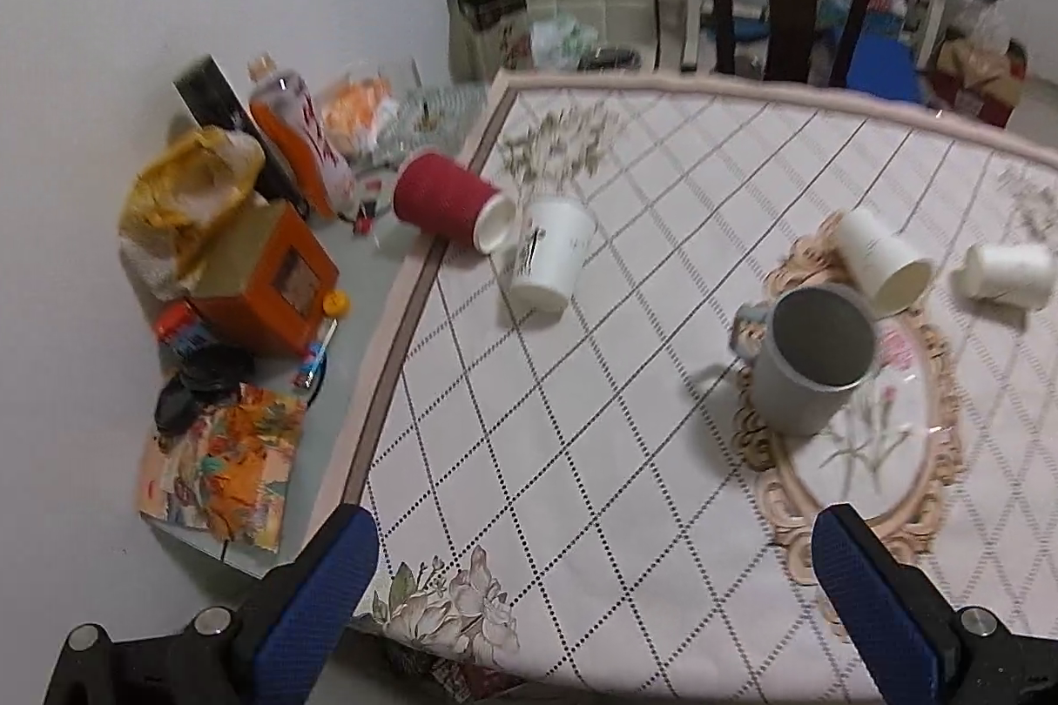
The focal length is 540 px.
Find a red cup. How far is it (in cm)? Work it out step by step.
Position in the image: (440, 195)
Edges: (441, 235), (471, 172)
Span in pixels = sqrt((471 - 441)**2 + (235 - 172)**2) = 70 px
Actual span ~ 6.8 cm
Depth = focal length * actual span / span in pixels = 540 * 6.8 / 70 = 52.5 cm
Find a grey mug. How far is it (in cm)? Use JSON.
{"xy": [817, 348], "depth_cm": 36.9}
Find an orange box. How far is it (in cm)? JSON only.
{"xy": [266, 278], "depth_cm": 42.4}
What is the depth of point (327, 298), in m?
0.516
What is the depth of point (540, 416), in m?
0.438
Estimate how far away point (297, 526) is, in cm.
41.0
